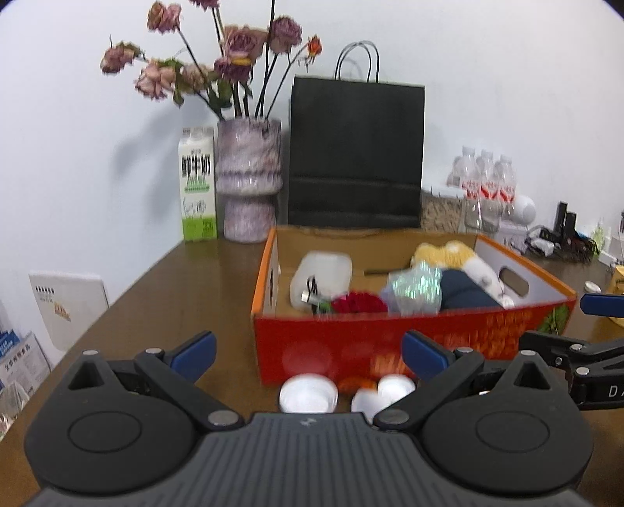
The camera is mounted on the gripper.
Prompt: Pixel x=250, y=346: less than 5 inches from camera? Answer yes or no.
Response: No.

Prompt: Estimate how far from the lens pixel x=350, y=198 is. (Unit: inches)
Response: Its depth is about 21.4 inches.

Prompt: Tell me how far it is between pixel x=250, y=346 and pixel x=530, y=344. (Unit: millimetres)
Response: They're about 242 millimetres apart.

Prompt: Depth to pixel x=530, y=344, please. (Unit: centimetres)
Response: Looks like 14.3 centimetres.

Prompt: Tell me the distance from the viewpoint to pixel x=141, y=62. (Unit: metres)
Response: Approximately 0.519 metres.

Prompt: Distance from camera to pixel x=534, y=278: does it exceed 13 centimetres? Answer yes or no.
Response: Yes.

